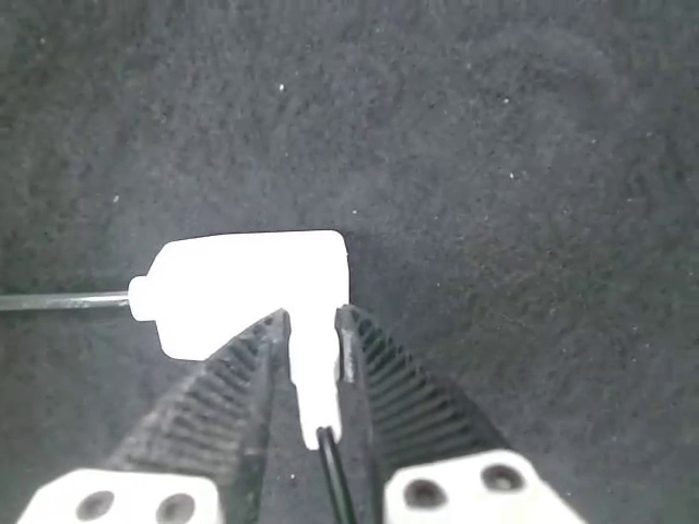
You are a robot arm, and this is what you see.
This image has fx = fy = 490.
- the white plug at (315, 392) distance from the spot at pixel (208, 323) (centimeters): 3.9
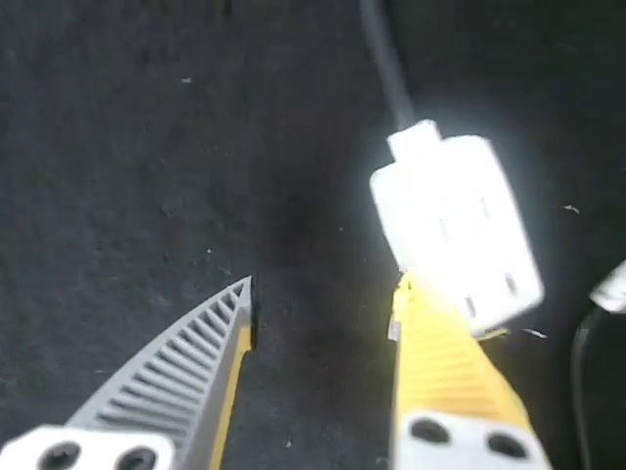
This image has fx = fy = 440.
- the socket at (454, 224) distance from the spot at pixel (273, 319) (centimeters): 6.4
